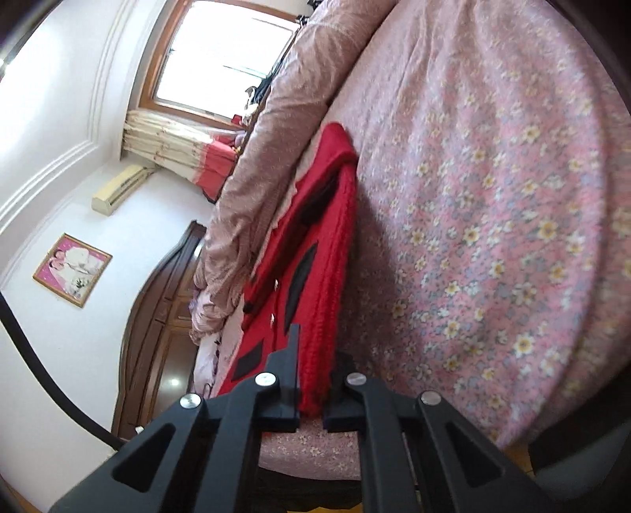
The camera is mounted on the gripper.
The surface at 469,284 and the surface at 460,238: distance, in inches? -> Approx. 1.1 in
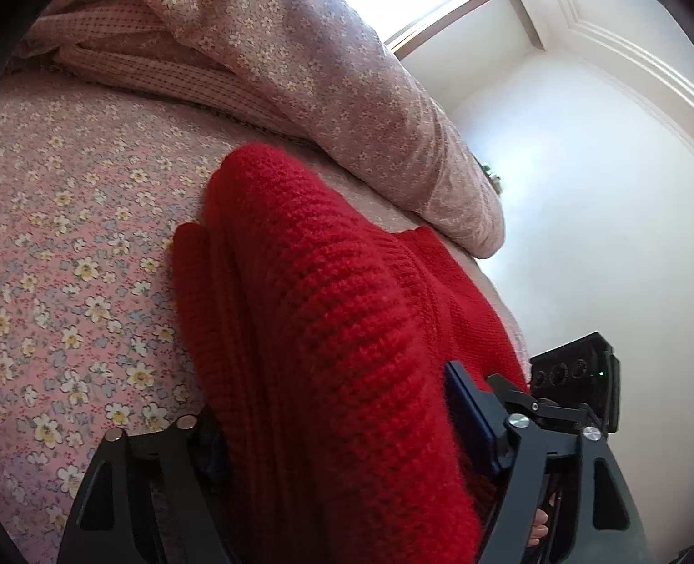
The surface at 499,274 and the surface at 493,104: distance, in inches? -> Approx. 61.7 in
